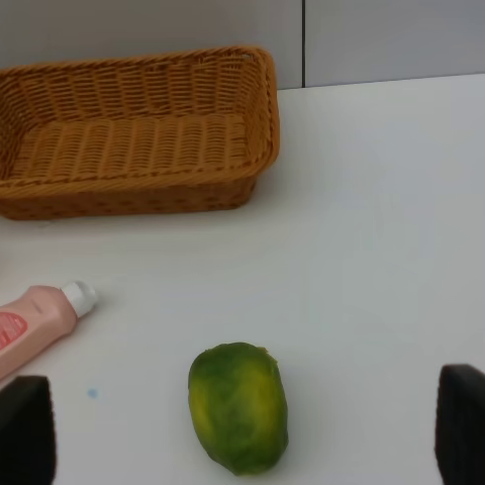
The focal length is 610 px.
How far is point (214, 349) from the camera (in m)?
0.397
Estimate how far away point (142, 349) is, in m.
0.461
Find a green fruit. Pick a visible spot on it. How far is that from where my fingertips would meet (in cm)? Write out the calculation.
Where the fingertips would meet: pixel (247, 403), depth ≈ 12.0 cm
Green fruit: pixel (239, 407), depth ≈ 35.6 cm
Forward = object depth − fingertip depth = 35.6 − 12.0 = 23.6 cm
Right of the fingertips ≈ 0.5 cm
Down from the fingertips ≈ 6.3 cm
Distance = √(forward² + right² + down²) = √(23.6² + 0.5² + 6.3²) = 24.4 cm
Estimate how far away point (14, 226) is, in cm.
57.6
